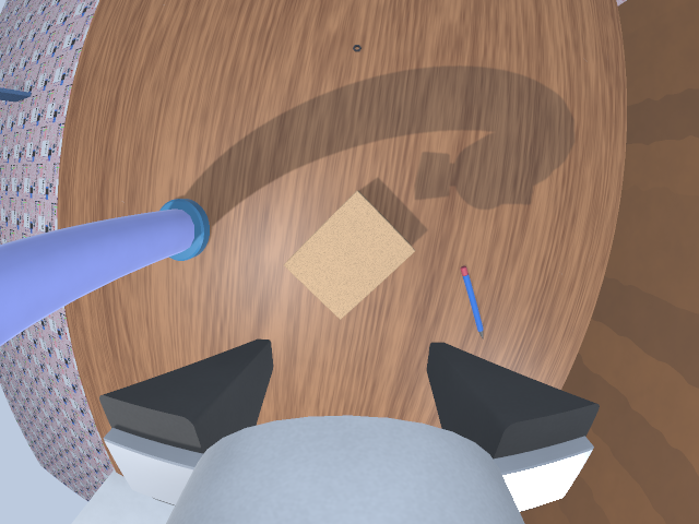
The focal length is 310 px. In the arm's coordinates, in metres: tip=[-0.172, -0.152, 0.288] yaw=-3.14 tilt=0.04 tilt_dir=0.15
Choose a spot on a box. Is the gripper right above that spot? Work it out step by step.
Box: pixel (350, 255)
Where the gripper would land: (360, 259)
Gap right in the picture ~ -0.011 m
Gap up in the picture ~ 0.004 m
Picture right, in the arm's axes = (cos(yaw), sin(yaw)) = (cos(-3.14), sin(-3.14)) = (-1.000, -0.002)
Picture up, in the arm's axes = (-sin(yaw), cos(yaw)) = (0.002, -1.000)
Move = gap right * picture right + gap up * picture up = -0.011 * (-1.000, -0.002) + 0.004 * (0.002, -1.000) = (0.011, -0.004) m
New position = tip + move = (-0.172, -0.152) + (0.011, -0.004) = (-0.161, -0.156) m
Distance to move = sqrt(0.011**2 + (-0.004)**2) = 0.012 m
Lined up (within 0.02 m)? 0.012 < 0.02, so yes
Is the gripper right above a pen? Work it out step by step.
Pen: pixel (472, 299)
Where the gripper would land: (360, 259)
Gap right in the picture ~ 0.155 m
Gap up in the picture ~ -0.065 m
Picture right, in the arm's axes = (cos(yaw), sin(yaw)) = (cos(-3.14), sin(-3.14)) = (-1.000, -0.002)
Picture up, in the arm's axes = (-sin(yaw), cos(yaw)) = (0.002, -1.000)
Move = gap right * picture right + gap up * picture up = 0.155 * (-1.000, -0.002) + (-0.065) * (0.002, -1.000) = (-0.155, 0.065) m
New position = tip + move = (-0.172, -0.152) + (-0.155, 0.065) = (-0.327, -0.087) m
Distance to move = sqrt((-0.155)**2 + 0.065**2) = 0.168 m
Lined up (within 0.02 m)? 0.168 >= 0.02, so no
